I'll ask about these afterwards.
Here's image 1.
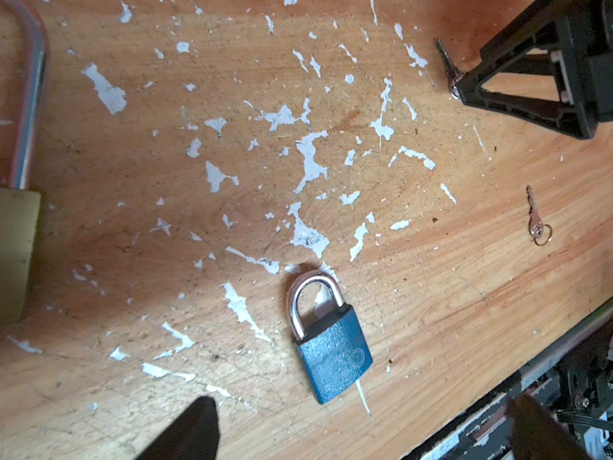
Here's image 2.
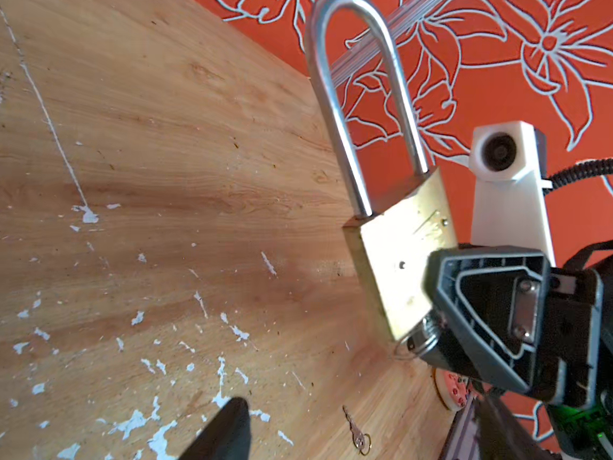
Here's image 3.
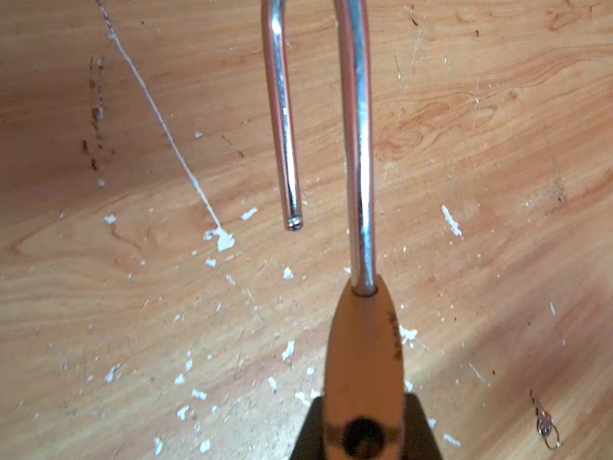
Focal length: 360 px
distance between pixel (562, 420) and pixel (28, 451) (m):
0.389
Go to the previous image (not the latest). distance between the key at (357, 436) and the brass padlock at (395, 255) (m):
0.322
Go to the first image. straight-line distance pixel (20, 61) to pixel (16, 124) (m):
0.023
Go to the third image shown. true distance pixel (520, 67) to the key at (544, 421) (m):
0.306
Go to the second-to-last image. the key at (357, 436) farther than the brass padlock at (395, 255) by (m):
0.257
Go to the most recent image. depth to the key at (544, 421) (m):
0.303
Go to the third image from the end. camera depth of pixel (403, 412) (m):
0.233
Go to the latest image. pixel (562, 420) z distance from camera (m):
0.310
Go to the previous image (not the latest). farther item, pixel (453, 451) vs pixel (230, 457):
pixel (453, 451)
